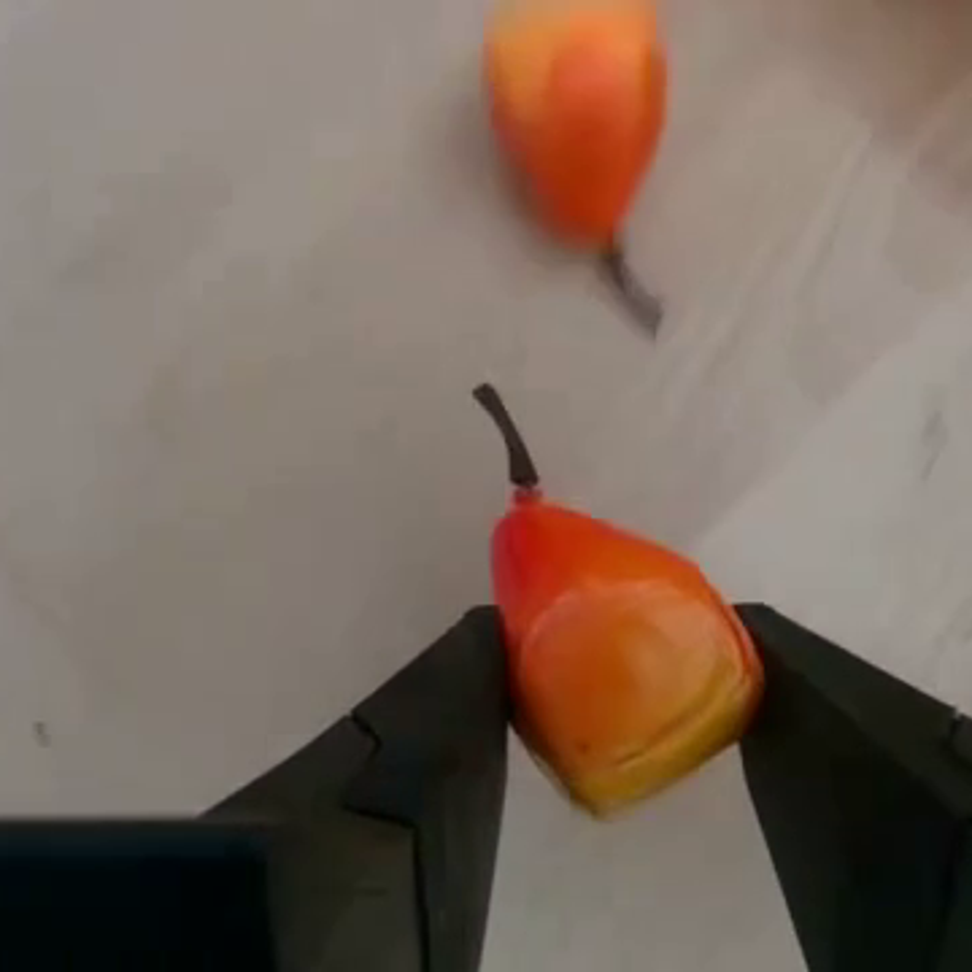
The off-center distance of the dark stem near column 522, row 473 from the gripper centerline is 1.2 cm left.
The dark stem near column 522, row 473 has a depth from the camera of 14.1 cm.
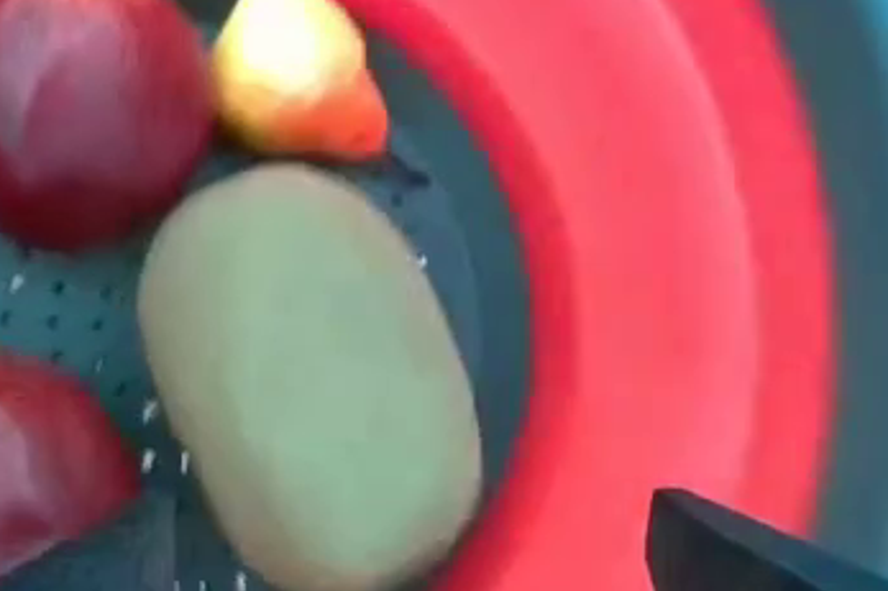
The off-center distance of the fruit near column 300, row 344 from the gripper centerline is 1.5 cm left.
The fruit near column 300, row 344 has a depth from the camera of 12.2 cm.
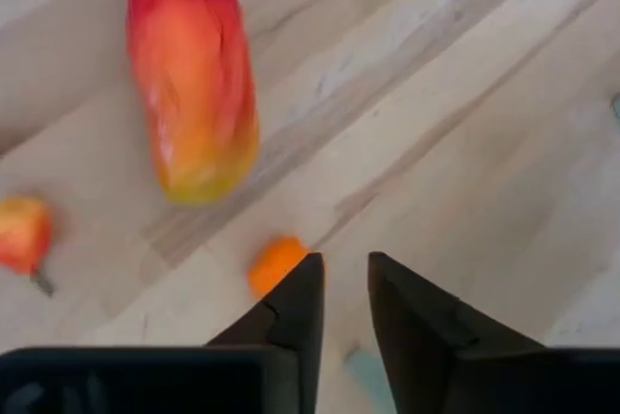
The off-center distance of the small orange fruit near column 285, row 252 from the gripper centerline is 2.3 cm left.
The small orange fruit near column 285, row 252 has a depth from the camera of 21.5 cm.
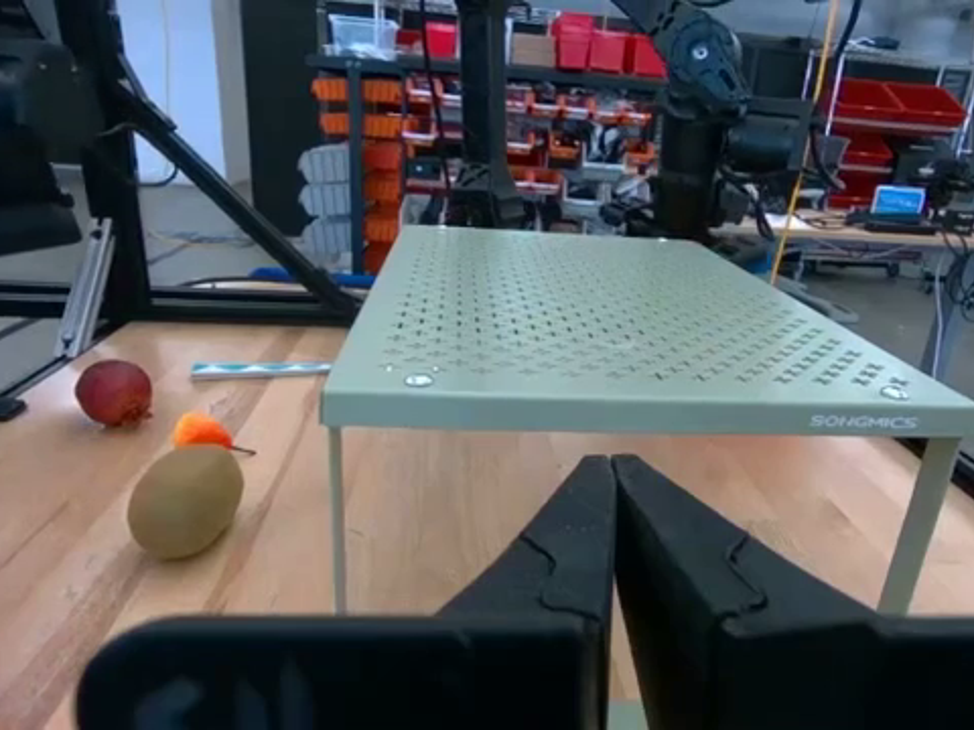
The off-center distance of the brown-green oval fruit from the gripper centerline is 20.0 cm left.
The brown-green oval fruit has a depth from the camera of 34.1 cm.
